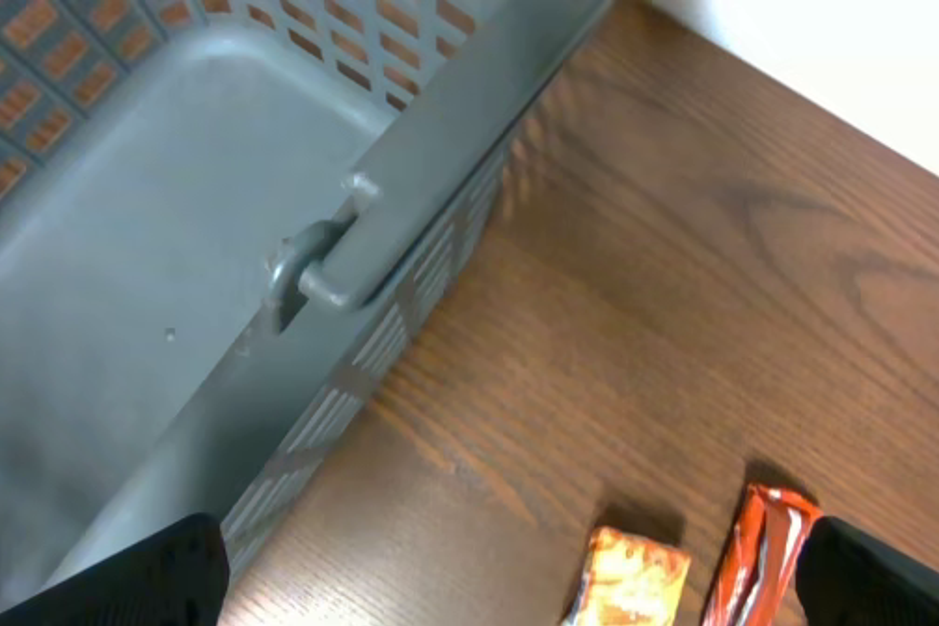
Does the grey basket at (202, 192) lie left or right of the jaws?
Left for the grey basket at (202, 192).
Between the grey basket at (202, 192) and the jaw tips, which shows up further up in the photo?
In the photo, the grey basket at (202, 192) appears further up.
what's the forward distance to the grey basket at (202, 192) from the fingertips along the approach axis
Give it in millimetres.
Something like 268 millimetres.
